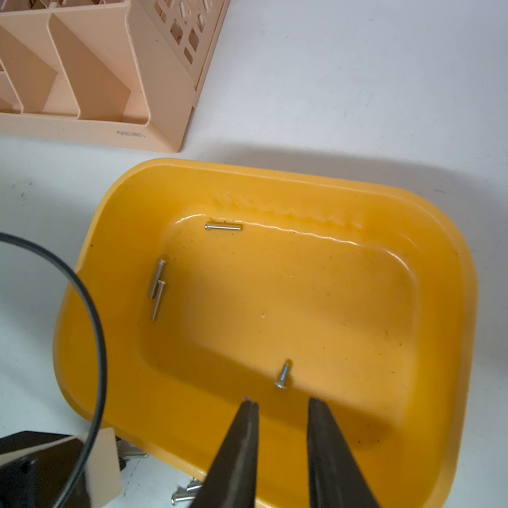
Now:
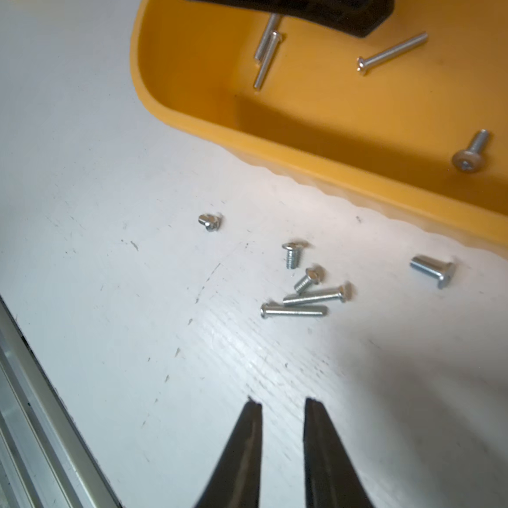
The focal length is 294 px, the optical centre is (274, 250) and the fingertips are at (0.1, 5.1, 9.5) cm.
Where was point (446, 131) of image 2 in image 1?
[270, 358]
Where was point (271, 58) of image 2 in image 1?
[161, 297]
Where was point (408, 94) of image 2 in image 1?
[248, 332]
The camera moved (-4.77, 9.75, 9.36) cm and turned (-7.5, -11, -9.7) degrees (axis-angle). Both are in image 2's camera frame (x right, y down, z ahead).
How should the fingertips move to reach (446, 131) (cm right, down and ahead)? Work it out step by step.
Match in image 1: (270, 358)
Lens distortion: small, but non-square pixels can throw off triangulation
Depth by eye ≈ 13.1 cm
Right of the camera ≈ 7.7 cm
Down from the camera ≈ -4.9 cm
From the fingertips = (right, down, depth) − fingertips = (7.7, -4.9, 13.1) − (0.1, 5.1, 9.5) = (7.6, -10.0, 3.6) cm
Is that point where the fingertips would close? no
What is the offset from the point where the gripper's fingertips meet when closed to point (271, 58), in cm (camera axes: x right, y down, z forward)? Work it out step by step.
Match in image 1: (161, 297)
Lens distortion: small, but non-square pixels can throw off triangulation
Depth by eye ≈ 17.4 cm
Right of the camera ≈ -0.2 cm
Down from the camera ≈ -10.6 cm
From the fingertips = (right, down, depth) − fingertips = (-0.2, -10.6, 17.4) − (0.1, 5.1, 9.5) = (-0.3, -15.7, 7.9) cm
Is that point where the fingertips would close? no
